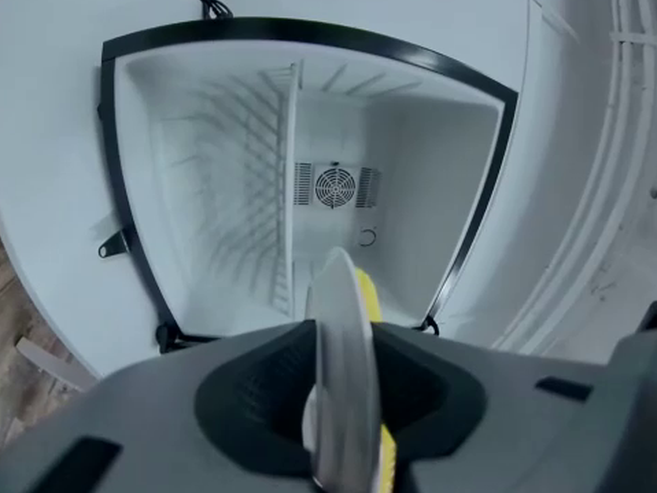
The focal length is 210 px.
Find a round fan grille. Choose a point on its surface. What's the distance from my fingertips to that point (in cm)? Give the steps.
Where the fingertips would meet: pixel (357, 316), depth ≈ 11.0 cm
Round fan grille: pixel (336, 186), depth ≈ 40.1 cm
Forward = object depth − fingertip depth = 40.1 − 11.0 = 29.1 cm
Right of the fingertips ≈ -2.2 cm
Down from the fingertips ≈ -12.2 cm
Total distance = √(forward² + right² + down²) = √(29.1² + (-2.2)² + (-12.2)²) = 31.6 cm
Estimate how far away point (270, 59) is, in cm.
15.9
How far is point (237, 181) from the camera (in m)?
0.37
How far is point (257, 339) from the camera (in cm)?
7.4
